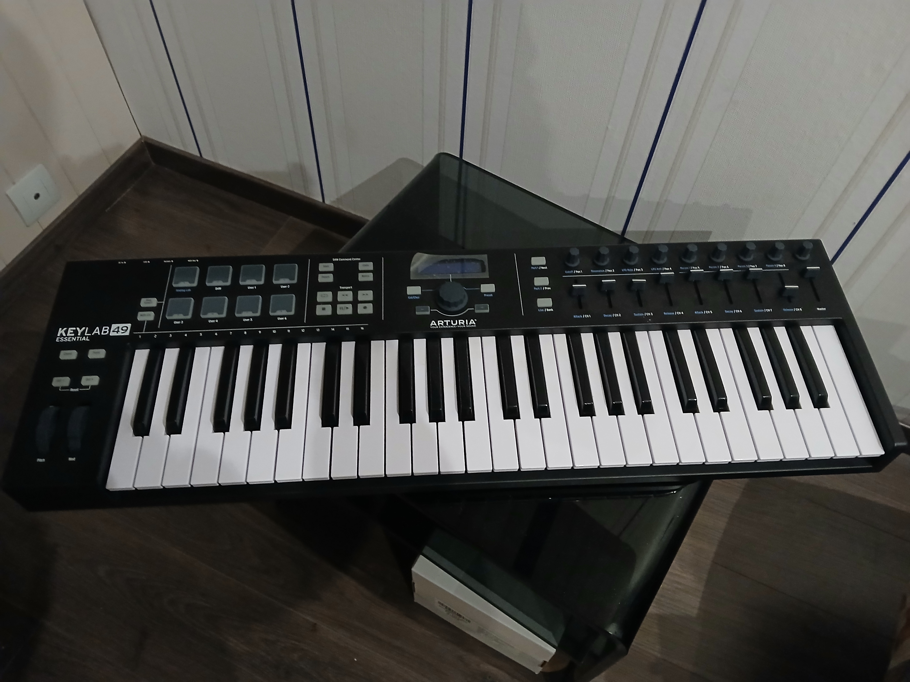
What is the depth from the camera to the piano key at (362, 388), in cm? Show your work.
Edge pixels: (362, 340), (361, 425)
Real size across the view ~ 7.9 cm
Size in the image = sqrt((362 - 361)**2 + (425 - 340)**2) = 85 px
Focal length ~ 680 px
Depth = focal length * real size / size in the image = 680 * 7.9 / 85 = 63.2 cm
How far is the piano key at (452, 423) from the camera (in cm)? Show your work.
Edge pixels: (445, 338), (453, 472)
Real size across the view ~ 12.5 cm
Size in the image = sqrt((453 - 445)**2 + (472 - 338)**2) = 134 px
Depth = focal length * real size / size in the image = 680 * 12.5 / 134 = 63.4 cm
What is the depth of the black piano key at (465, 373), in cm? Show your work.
Edge pixels: (460, 336), (466, 420)
Real size across the view ~ 7.9 cm
Size in the image = sqrt((466 - 460)**2 + (420 - 336)**2) = 84 px
Depth = focal length * real size / size in the image = 680 * 7.9 / 84 = 64.0 cm
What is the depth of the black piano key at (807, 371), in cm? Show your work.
Edge pixels: (792, 324), (823, 407)
Real size across the view ~ 8.5 cm
Size in the image = sqrt((823 - 792)**2 + (407 - 324)**2) = 89 px
Depth = focal length * real size / size in the image = 680 * 8.5 / 89 = 64.9 cm
